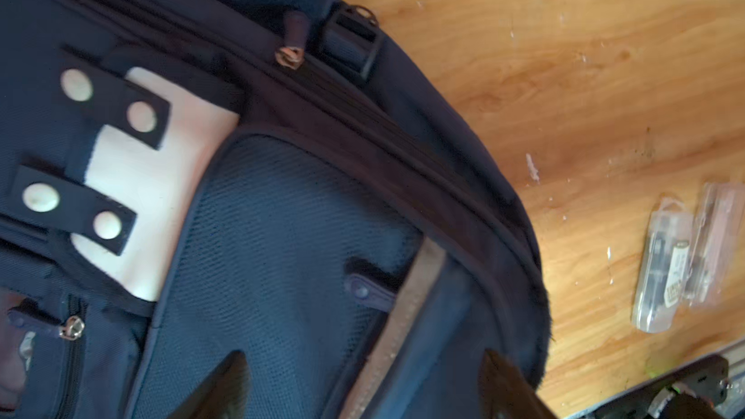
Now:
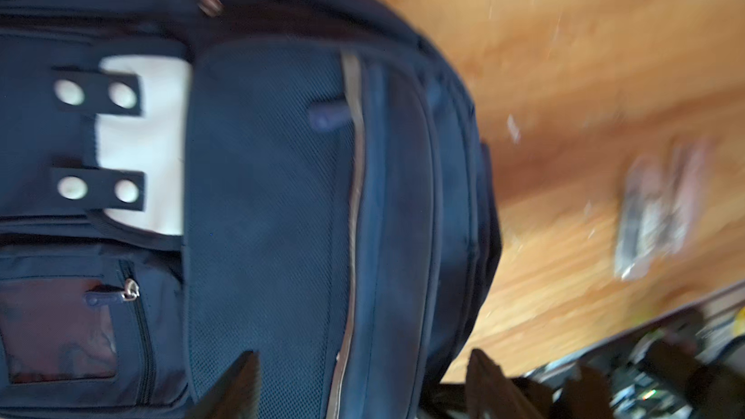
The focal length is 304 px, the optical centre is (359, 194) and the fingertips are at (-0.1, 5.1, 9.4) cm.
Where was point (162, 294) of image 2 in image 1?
[112, 348]
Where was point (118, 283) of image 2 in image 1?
[60, 316]
